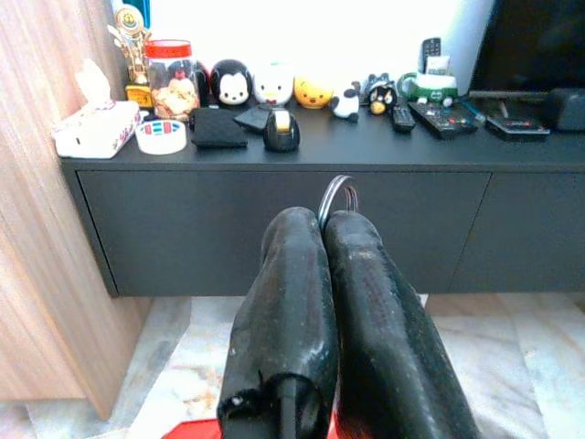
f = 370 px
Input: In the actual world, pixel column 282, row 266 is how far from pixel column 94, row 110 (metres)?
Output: roughly 0.696 metres
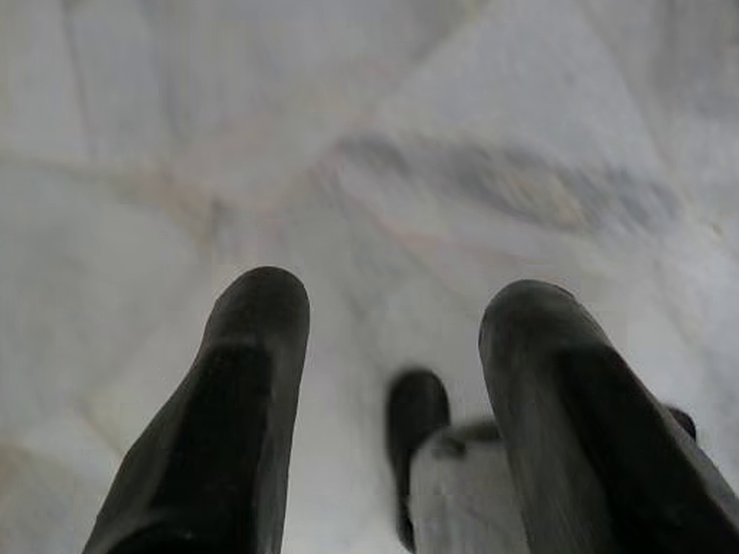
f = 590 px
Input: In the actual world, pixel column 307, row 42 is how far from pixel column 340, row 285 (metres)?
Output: roughly 0.279 metres
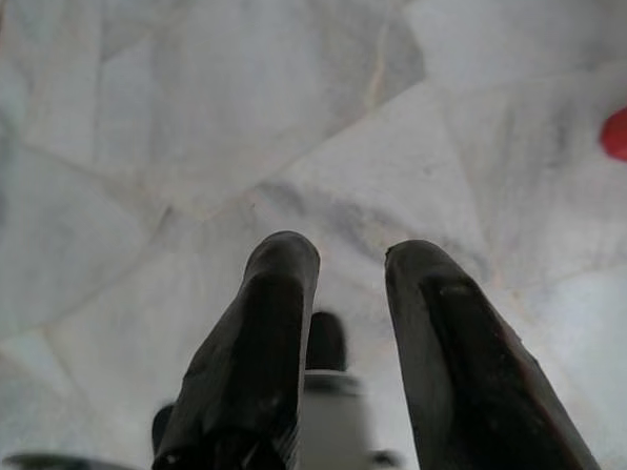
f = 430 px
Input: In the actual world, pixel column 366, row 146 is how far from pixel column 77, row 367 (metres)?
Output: roughly 0.574 metres
